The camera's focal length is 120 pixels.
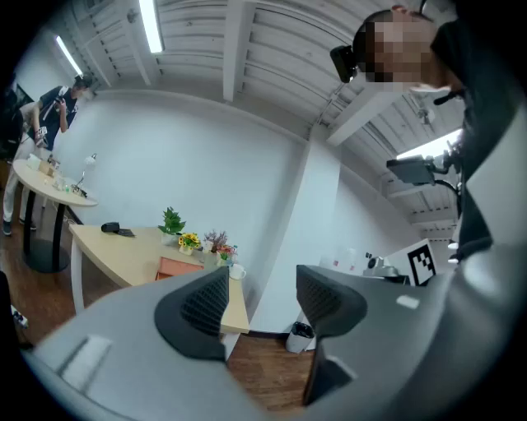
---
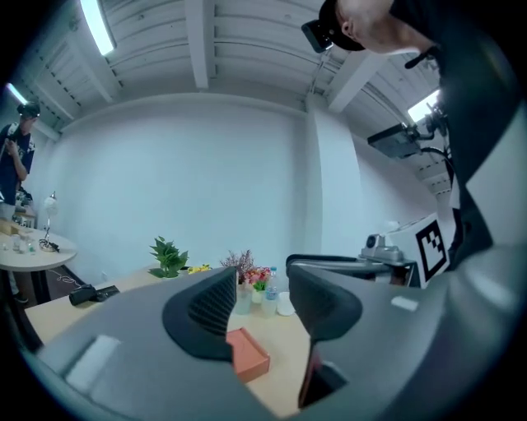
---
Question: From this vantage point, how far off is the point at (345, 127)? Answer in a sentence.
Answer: It's roughly 1.13m from the lens.

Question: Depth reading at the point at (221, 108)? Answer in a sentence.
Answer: The camera is 1.13m from the point at (221, 108).

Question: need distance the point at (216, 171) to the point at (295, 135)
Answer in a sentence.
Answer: It comes to 0.94m.

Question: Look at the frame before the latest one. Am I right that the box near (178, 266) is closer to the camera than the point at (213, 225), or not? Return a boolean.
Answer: true

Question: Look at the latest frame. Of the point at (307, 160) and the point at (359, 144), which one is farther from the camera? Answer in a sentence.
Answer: The point at (359, 144) is the farther one.

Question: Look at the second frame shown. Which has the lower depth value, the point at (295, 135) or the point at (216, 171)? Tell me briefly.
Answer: The point at (216, 171), I think.

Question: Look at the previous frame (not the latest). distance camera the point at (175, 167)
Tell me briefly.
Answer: Depth: 1.27m.

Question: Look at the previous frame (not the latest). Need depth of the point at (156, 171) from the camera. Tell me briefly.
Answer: Around 1.21m.

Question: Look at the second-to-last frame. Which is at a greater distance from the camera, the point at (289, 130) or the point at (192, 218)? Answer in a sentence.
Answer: The point at (289, 130) lies farther out.

